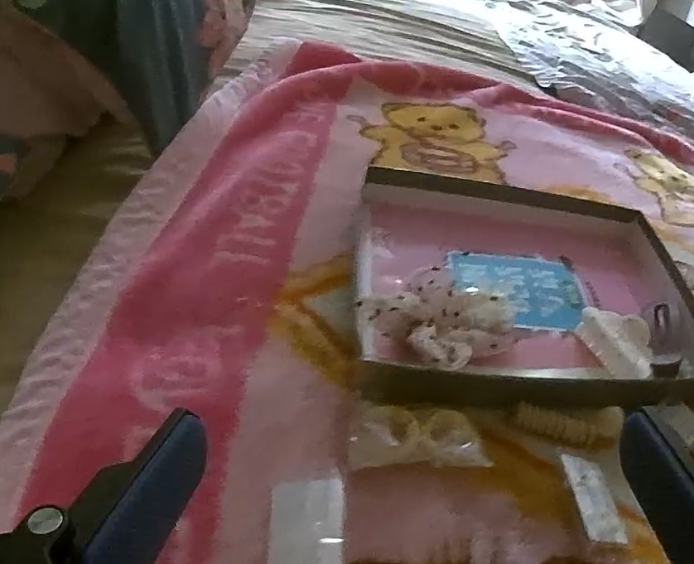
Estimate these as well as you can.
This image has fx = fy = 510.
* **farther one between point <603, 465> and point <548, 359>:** Point <548, 359>
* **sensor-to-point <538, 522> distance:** 26 cm
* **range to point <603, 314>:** 36 cm
